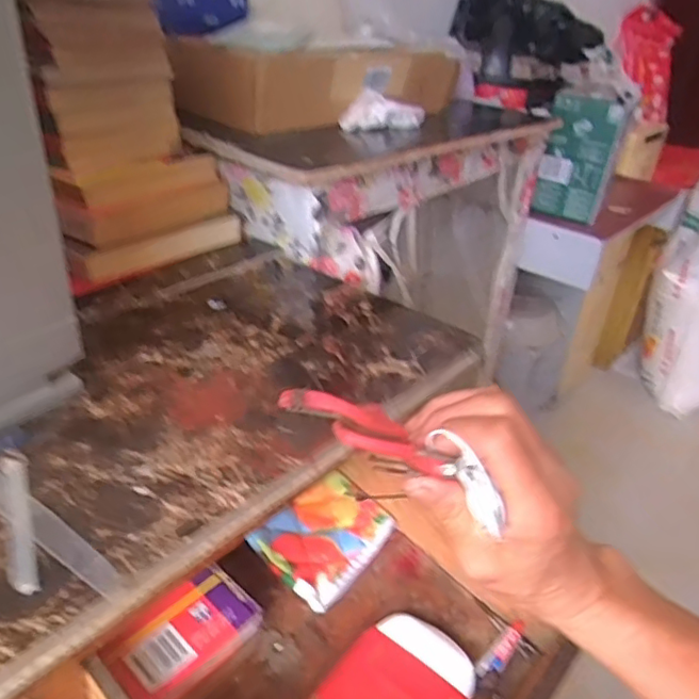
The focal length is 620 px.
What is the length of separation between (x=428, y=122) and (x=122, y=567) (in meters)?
0.708

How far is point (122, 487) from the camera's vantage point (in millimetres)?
378

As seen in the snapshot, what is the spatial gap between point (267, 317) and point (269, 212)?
0.183 m

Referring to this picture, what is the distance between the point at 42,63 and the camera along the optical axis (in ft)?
1.843

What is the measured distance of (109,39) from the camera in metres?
0.587

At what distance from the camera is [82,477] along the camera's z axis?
382 millimetres

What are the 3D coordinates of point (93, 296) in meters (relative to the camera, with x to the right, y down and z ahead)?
(-0.240, -0.049, 0.585)

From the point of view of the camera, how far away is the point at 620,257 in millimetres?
1777

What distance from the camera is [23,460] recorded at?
38.8 cm

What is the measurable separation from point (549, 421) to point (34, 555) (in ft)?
5.579

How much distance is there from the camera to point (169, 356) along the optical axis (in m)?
0.508

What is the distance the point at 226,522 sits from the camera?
0.368m

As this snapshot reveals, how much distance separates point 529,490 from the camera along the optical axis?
28.1 centimetres

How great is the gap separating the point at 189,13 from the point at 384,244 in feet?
1.225

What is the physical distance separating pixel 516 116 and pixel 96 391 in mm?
920

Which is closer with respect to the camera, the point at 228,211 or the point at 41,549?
the point at 41,549

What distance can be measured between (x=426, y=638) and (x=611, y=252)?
1.522 metres

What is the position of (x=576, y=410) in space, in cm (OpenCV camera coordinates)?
(67.1, 18.1, 183.8)

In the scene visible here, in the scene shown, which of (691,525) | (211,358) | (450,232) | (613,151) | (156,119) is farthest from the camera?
(691,525)

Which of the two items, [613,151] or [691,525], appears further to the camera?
[691,525]

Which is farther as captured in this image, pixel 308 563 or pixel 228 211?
pixel 228 211

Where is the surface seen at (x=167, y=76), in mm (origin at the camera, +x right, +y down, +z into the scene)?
(-190, -286, 652)

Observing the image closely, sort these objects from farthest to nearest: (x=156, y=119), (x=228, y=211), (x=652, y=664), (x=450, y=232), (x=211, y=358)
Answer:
(x=450, y=232) > (x=228, y=211) > (x=156, y=119) > (x=211, y=358) > (x=652, y=664)
